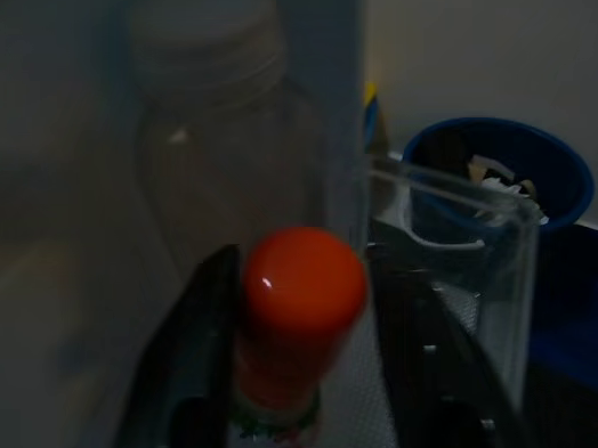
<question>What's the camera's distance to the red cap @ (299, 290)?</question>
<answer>Around 8.7 centimeters.</answer>
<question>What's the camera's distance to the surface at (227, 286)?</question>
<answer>Around 8.7 centimeters.</answer>
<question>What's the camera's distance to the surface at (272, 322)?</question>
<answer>Around 8.6 centimeters.</answer>
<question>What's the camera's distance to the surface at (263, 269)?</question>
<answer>Around 9.0 centimeters.</answer>
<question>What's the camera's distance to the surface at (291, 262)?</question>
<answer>Around 9.1 centimeters.</answer>
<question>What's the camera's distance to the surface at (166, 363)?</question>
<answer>Around 7.3 centimeters.</answer>
